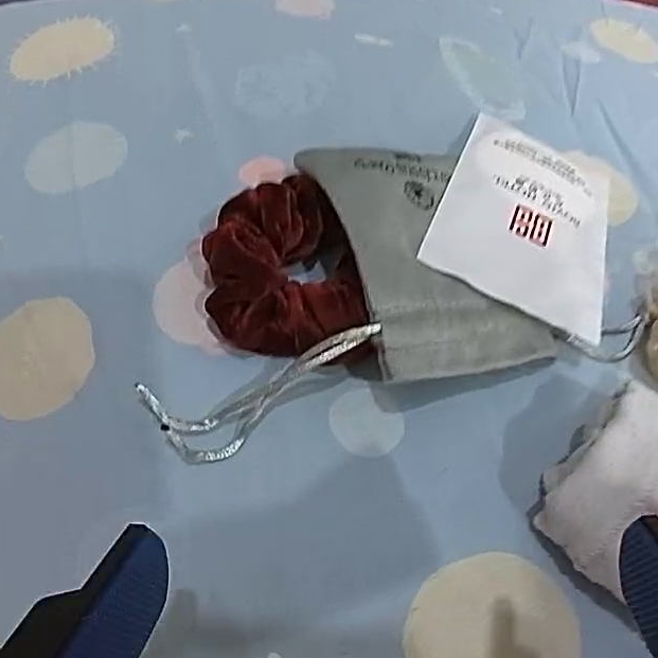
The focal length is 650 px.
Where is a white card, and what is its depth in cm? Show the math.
Position in the image: (519, 228)
Edges: (448, 185), (604, 262)
Span in the image = sqrt((604 - 448)^2 + (262 - 185)^2) = 174 px
Actual span: about 6.7 cm
Distance from the camera = focal length * actual span / span in the image = 650 * 6.7 / 174 = 25.0 cm
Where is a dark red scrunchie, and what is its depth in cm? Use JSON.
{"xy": [283, 223], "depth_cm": 21.1}
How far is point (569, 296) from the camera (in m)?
0.224
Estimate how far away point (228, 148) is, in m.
0.265
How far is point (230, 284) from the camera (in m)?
0.203
